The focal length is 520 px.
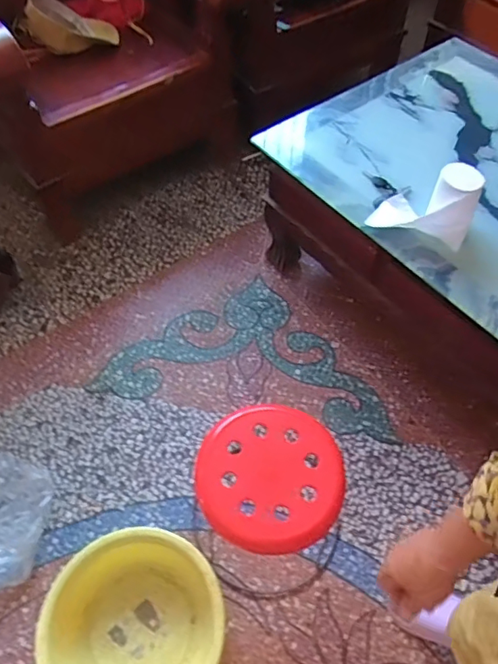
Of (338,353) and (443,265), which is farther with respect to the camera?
(338,353)

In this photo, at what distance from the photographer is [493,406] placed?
1108 mm

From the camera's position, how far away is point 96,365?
139.3 centimetres

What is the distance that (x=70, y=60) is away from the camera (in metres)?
1.456

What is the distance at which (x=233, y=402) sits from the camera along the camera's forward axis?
4.418 feet

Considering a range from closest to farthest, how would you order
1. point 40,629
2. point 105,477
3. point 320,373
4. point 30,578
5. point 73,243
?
point 40,629
point 30,578
point 105,477
point 320,373
point 73,243

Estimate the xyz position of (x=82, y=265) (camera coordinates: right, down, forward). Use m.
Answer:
(-0.510, -0.203, 1.580)

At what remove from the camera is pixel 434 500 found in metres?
1.213

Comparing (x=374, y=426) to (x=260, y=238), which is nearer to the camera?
(x=374, y=426)

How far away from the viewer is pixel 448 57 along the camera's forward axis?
142.8cm

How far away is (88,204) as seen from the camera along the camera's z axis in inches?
64.87

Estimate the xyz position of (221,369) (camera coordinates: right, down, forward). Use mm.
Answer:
(-75, 101, 1388)

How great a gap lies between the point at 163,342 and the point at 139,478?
377 mm

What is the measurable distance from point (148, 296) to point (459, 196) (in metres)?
0.887

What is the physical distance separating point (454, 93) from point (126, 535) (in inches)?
53.10

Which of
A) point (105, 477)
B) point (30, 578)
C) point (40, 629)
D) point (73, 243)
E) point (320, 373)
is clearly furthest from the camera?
point (73, 243)

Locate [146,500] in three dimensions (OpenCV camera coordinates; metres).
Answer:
(-0.239, 0.392, 1.209)

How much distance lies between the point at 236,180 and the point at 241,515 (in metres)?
1.194

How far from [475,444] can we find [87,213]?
1.317m

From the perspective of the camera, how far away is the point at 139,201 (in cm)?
172.1

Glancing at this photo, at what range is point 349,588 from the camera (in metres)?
1.108

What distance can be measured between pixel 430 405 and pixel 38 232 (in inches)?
50.25

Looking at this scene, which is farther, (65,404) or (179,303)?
(179,303)
